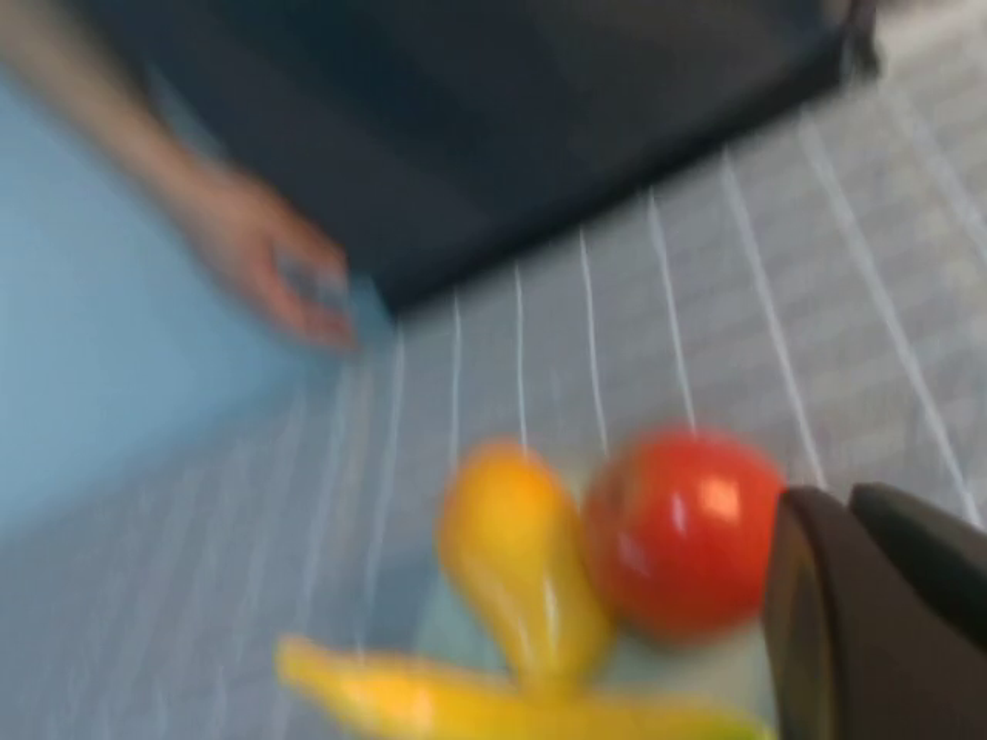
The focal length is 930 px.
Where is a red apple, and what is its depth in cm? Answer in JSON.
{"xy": [680, 509], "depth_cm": 32.3}
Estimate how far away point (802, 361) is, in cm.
43.9
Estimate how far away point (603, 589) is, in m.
0.35
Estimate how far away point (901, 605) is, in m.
0.09
